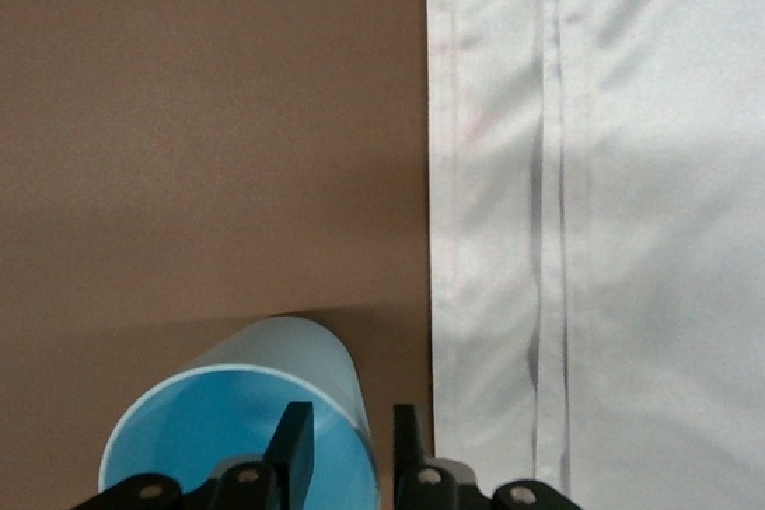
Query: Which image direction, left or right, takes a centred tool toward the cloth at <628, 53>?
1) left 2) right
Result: 2
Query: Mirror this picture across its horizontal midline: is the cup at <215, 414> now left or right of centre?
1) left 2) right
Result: 1
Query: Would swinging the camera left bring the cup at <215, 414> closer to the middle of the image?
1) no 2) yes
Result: 2
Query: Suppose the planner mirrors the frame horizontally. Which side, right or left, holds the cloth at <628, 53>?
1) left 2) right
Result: 1
